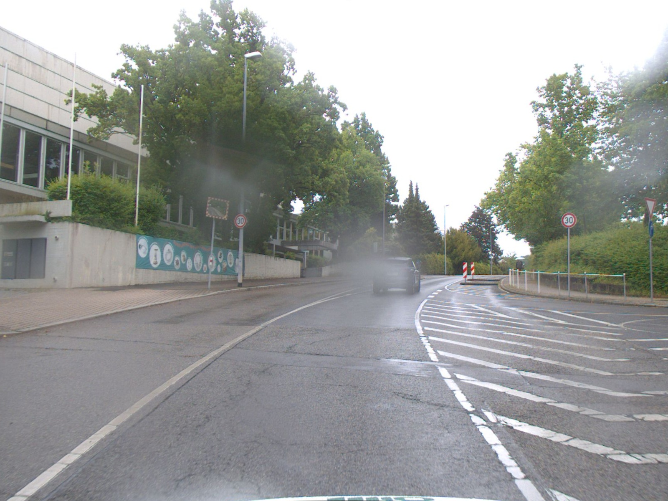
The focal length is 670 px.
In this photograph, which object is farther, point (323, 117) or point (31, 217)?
point (323, 117)

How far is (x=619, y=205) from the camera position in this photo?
3556cm

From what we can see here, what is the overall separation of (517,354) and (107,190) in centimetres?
2173

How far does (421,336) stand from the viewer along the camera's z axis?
1241 centimetres

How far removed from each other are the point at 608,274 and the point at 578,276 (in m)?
1.60

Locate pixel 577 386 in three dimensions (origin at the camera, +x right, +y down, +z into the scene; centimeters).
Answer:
(277, 147, 762)

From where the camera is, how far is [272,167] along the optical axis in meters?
34.0

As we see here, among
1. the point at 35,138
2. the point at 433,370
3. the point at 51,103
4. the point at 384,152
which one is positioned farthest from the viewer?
the point at 384,152

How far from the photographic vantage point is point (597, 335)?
42.5 ft

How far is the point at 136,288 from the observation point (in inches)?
1048

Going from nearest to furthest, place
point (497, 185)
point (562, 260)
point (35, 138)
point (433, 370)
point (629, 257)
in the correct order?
point (433, 370)
point (629, 257)
point (562, 260)
point (35, 138)
point (497, 185)

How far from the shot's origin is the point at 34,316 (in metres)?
15.4

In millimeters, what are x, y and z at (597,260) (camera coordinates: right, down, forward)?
(12141, 428, 30851)

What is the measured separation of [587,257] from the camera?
32415mm

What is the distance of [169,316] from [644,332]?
35.2 ft

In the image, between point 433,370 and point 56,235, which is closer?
point 433,370

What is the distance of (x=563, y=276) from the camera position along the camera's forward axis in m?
33.2

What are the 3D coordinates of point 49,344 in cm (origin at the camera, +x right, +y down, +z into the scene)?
(-466, 147, 1114)

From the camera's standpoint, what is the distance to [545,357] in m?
9.83

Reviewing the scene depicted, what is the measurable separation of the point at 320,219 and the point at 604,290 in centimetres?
3761

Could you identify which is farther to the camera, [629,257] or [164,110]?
[164,110]

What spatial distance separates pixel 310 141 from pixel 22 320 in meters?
24.3

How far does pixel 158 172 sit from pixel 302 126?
8.05 meters
